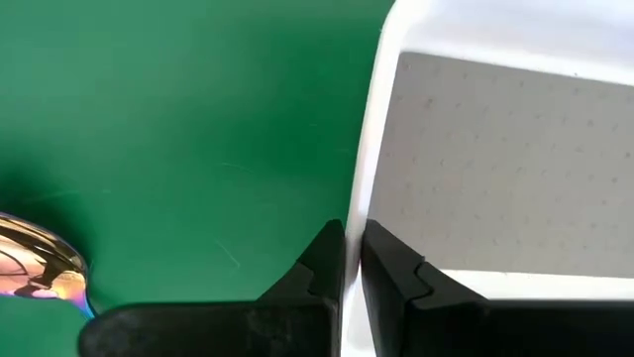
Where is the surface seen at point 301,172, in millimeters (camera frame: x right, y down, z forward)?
(-8, -4, 139)

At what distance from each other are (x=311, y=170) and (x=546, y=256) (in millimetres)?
112

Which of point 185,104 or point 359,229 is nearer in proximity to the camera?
point 359,229

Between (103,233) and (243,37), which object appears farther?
(103,233)

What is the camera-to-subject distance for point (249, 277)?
0.515ft

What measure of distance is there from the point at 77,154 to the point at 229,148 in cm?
6.0

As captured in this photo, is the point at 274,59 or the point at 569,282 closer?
the point at 274,59

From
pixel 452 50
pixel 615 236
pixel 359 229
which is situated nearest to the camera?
pixel 359 229

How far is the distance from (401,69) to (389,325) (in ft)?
0.298

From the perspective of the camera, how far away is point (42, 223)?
0.136 metres

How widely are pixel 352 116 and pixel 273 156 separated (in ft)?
0.120

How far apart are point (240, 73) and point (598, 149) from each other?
0.150 metres

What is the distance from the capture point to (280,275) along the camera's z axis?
0.513 ft

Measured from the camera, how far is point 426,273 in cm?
6.9

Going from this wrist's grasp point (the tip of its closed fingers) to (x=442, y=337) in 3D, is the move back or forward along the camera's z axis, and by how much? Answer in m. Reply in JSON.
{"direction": "back", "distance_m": 0.063}

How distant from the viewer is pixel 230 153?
133 millimetres

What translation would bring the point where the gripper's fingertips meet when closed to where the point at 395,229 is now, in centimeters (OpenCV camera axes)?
(2.2, 0.1, 2.5)

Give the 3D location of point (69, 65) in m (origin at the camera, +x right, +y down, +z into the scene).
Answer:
(-0.091, -0.042, 0.116)

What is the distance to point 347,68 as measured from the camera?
125mm

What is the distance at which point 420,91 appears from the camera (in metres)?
0.122

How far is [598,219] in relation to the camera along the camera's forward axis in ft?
0.462

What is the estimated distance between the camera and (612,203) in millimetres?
140

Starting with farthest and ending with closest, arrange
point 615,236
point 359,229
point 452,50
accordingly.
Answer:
point 615,236 > point 452,50 > point 359,229

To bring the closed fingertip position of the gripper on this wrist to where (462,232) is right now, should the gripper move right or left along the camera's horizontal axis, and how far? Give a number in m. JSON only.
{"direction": "right", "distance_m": 0.051}

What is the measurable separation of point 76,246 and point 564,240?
0.711 ft

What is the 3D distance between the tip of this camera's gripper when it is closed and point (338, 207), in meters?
0.039

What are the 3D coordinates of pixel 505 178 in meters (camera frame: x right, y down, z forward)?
(0.077, -0.002, 0.133)
